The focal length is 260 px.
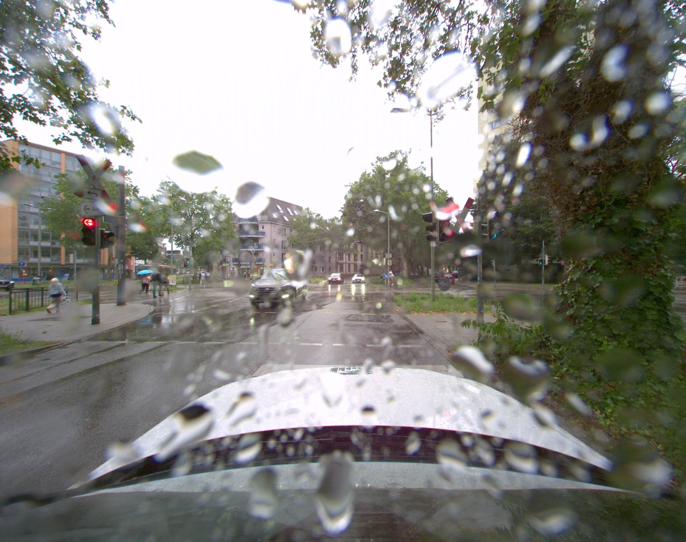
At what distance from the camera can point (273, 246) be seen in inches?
2136

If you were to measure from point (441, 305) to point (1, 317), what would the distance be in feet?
53.4

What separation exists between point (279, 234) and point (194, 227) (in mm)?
18043

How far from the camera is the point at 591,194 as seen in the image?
24081 mm

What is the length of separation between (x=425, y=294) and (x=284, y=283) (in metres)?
6.44

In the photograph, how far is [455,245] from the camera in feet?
23.1

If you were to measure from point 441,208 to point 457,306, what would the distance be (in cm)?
426

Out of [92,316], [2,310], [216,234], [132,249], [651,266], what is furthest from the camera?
[216,234]

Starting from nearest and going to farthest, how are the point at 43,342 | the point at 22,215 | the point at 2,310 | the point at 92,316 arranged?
the point at 43,342 < the point at 92,316 < the point at 2,310 < the point at 22,215

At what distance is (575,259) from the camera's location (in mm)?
32285

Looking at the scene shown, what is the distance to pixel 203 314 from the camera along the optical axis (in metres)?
9.16

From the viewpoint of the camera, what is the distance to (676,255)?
30.7 m

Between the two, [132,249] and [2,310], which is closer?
[132,249]

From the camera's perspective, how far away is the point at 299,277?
40.1ft

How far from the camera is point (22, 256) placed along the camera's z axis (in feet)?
137

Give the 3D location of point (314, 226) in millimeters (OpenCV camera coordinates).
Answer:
(-6846, -8809, 52799)

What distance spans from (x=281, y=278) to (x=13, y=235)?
59.3 meters

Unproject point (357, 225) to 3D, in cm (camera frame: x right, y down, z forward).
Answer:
(152, -693, 4050)

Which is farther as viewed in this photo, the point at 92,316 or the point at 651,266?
the point at 651,266

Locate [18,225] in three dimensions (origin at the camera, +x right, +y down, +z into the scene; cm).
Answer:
(-5331, -701, 4151)

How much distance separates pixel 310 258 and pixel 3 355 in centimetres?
6182

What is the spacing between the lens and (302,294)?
1371cm
